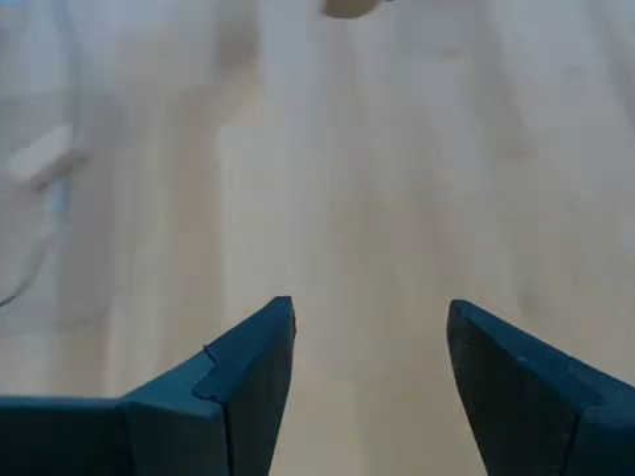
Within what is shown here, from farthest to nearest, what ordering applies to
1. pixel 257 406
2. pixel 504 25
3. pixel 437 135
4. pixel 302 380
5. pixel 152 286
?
pixel 504 25
pixel 437 135
pixel 152 286
pixel 302 380
pixel 257 406

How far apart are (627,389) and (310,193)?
0.33 metres

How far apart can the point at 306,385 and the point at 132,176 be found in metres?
0.24

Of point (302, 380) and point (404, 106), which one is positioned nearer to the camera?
point (302, 380)

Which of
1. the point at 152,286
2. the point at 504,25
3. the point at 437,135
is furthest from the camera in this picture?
the point at 504,25

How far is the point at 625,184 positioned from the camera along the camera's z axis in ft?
1.21

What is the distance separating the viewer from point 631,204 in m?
0.36

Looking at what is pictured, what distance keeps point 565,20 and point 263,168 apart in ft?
1.14

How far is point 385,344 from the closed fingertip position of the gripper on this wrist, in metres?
0.24

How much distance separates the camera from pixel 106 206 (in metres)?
0.39

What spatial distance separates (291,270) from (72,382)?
0.19 m

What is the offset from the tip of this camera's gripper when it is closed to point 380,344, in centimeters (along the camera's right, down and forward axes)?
(3.6, 6.4, 22.6)

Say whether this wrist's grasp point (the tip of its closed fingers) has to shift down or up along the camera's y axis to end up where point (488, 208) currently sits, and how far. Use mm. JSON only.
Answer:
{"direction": "up", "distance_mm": 46}

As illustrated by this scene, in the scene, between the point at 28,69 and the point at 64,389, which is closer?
the point at 64,389

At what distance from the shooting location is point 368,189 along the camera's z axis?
382mm

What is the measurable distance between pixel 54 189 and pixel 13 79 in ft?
0.49

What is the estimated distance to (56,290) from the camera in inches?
14.43

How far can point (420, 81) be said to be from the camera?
41.8 cm

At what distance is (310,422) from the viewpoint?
31.9cm

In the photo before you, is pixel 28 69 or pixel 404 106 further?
pixel 28 69

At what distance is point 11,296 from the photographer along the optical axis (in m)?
0.37

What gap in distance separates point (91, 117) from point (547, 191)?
435mm

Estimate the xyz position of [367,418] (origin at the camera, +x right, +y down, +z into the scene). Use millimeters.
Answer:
(37, 135, 317)

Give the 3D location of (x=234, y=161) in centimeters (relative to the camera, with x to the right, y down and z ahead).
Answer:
(-7.6, -7.0, 39.9)

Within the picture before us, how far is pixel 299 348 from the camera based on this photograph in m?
0.34

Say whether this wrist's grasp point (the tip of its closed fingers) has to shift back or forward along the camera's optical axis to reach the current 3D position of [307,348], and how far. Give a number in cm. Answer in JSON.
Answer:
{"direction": "forward", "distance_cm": 22.9}

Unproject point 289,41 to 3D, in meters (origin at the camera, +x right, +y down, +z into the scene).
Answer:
(-0.029, -0.204, 0.447)
